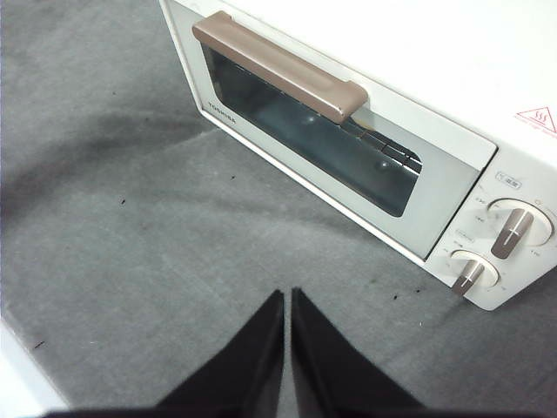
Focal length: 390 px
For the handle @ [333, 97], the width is 25 mm.
